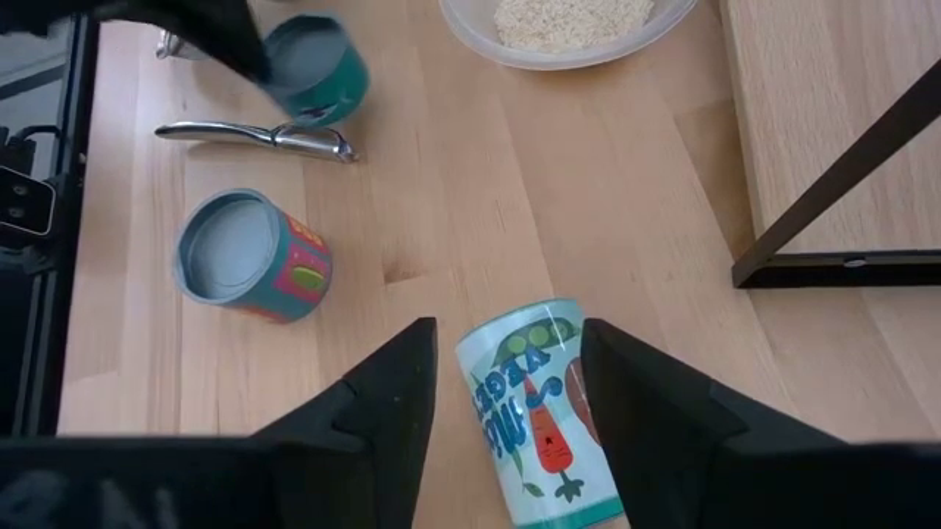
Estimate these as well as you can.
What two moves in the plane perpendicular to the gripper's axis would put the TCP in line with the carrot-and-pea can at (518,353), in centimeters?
Right by 0.9 centimeters; down by 4.5 centimeters.
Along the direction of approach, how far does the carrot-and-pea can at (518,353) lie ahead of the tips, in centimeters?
Approximately 7.2 centimeters.
